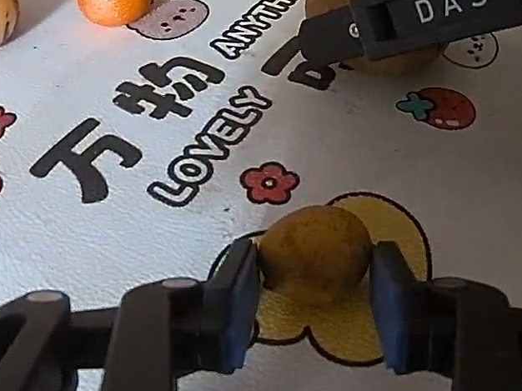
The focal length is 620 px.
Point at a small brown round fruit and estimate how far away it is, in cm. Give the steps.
Location: (318, 251)
Edges: (314, 206), (314, 305)
Apparent span = 305 - 206 = 99 px
True span ≈ 2.6 cm
Distance from the camera = focal length · true span / apparent span = 620 · 2.6 / 99 = 16.3 cm
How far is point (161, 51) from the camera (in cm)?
25.2
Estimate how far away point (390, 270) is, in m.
0.124
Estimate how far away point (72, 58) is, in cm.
24.2
